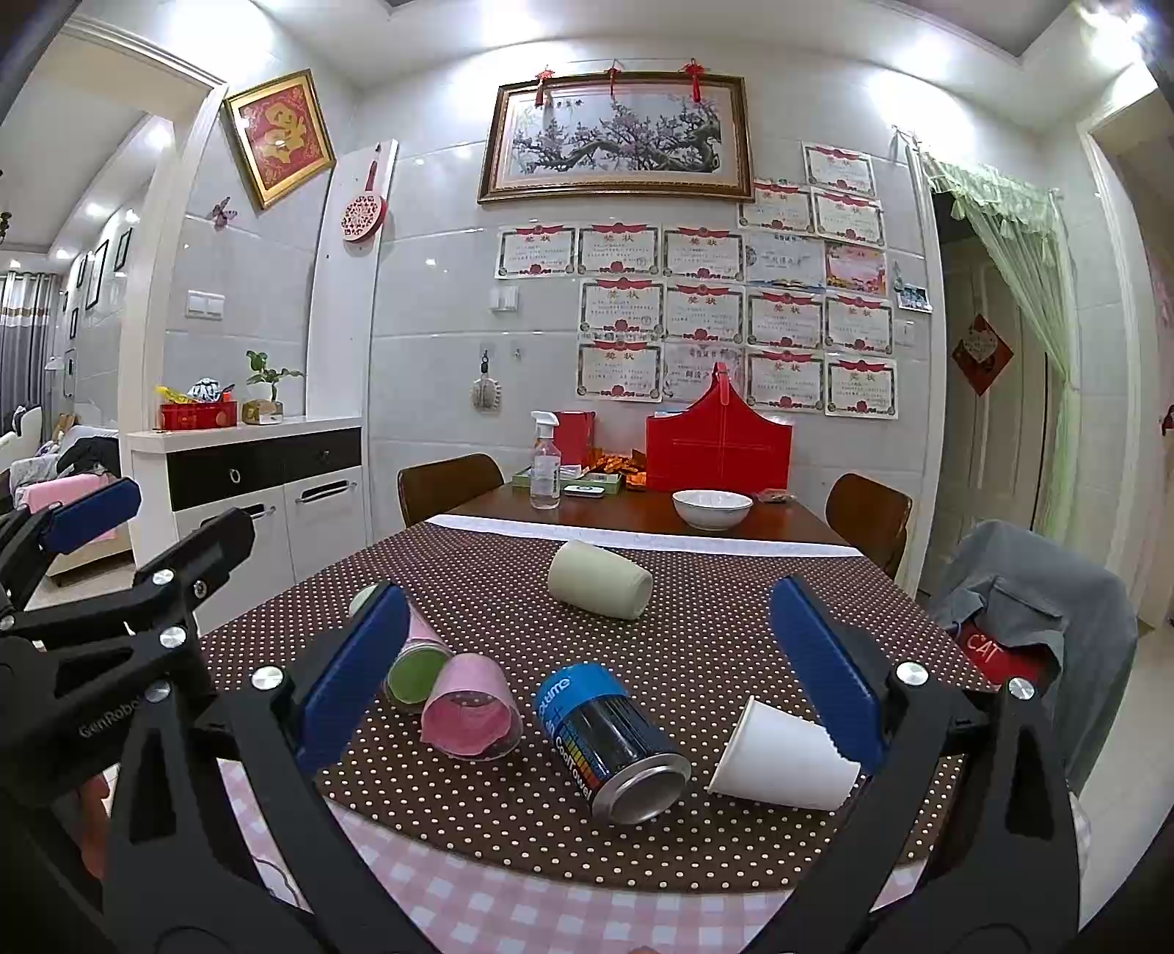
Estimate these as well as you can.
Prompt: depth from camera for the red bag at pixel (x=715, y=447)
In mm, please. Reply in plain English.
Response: The camera sees the red bag at pixel (x=715, y=447) at a depth of 1226 mm.

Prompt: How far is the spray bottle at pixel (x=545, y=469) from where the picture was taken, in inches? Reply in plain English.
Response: The distance between the lens and the spray bottle at pixel (x=545, y=469) is 40.3 in.

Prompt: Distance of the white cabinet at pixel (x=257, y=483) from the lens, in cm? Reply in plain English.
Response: The camera sees the white cabinet at pixel (x=257, y=483) at a depth of 109.3 cm.

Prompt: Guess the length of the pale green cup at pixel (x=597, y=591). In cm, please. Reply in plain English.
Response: Based on the photo, the length of the pale green cup at pixel (x=597, y=591) is estimated at 12.1 cm.

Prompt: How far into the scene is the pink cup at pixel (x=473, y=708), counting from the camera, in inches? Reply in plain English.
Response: Relative to the camera, the pink cup at pixel (x=473, y=708) sits at a depth of 10.8 in.

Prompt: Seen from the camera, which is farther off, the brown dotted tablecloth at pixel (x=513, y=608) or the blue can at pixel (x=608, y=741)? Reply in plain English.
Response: For the brown dotted tablecloth at pixel (x=513, y=608) versus the blue can at pixel (x=608, y=741), the deeper object is the brown dotted tablecloth.

